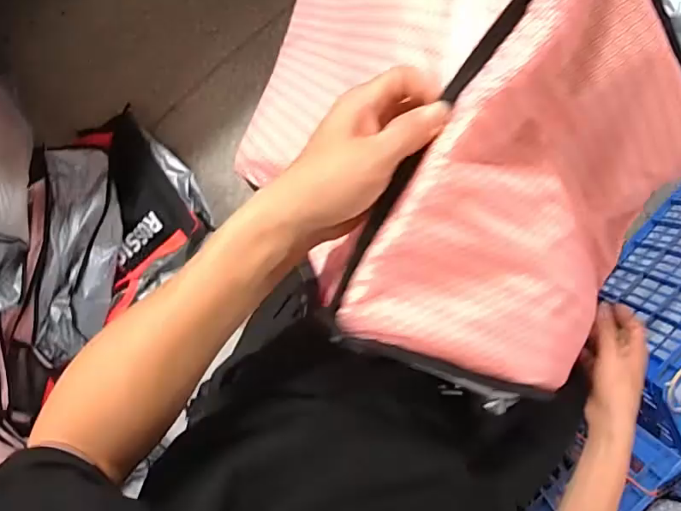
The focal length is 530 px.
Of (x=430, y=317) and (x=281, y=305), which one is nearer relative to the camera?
(x=430, y=317)

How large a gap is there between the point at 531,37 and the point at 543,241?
5.86 inches

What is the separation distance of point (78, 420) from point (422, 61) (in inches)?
14.27

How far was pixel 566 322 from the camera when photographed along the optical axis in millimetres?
407

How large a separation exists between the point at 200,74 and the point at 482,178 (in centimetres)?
87.4

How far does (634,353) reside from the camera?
1.603 ft

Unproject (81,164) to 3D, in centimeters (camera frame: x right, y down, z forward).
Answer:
(-51.4, -18.4, 94.8)

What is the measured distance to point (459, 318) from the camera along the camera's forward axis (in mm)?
361

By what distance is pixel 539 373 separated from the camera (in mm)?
398

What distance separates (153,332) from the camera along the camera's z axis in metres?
0.319

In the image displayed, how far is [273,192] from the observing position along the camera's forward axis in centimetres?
32.8

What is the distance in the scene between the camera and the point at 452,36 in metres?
0.368

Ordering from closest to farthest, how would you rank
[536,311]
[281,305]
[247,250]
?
1. [247,250]
2. [536,311]
3. [281,305]

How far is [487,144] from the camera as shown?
33.3cm

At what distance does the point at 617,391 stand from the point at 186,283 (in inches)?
16.54

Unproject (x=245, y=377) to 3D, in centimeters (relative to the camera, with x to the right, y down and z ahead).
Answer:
(-8.5, 11.1, 46.1)

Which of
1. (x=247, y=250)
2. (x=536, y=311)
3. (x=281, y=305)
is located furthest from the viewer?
(x=281, y=305)

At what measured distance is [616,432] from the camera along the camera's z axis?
0.451 meters

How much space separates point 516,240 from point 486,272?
3.2cm

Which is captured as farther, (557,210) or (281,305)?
(281,305)

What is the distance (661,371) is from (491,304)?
0.642m

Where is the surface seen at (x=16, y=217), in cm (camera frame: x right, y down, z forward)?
(-57.2, -6.9, 80.2)

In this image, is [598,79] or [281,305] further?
[281,305]
